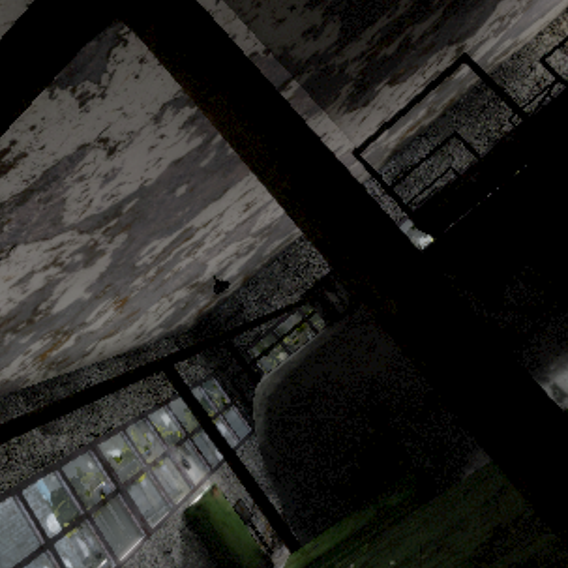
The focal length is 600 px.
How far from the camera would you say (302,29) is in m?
7.62

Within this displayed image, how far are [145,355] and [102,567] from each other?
2569 cm

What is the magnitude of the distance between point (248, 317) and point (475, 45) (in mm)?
12077

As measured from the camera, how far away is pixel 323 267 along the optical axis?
857 inches

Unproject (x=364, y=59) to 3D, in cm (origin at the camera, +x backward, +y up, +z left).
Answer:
(-1026, 397, -136)

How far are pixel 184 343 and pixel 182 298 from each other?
490cm

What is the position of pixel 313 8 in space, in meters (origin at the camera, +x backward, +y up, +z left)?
(-7.34, 3.53, -0.36)

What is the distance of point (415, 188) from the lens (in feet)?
68.2

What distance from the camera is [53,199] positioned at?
22.7 ft

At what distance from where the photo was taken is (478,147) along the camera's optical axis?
66.4ft

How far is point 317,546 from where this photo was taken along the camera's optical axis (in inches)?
197

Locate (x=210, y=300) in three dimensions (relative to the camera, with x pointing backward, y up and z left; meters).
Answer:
(-20.46, -0.45, 2.59)

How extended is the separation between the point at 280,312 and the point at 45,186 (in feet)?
17.9

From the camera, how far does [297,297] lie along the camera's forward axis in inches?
869

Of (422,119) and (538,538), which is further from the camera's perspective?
(422,119)

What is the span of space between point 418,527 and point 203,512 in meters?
14.2

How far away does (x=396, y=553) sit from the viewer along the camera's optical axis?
84.2 inches

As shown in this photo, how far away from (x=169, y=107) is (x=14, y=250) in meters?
2.71

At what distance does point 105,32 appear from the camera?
4985 mm
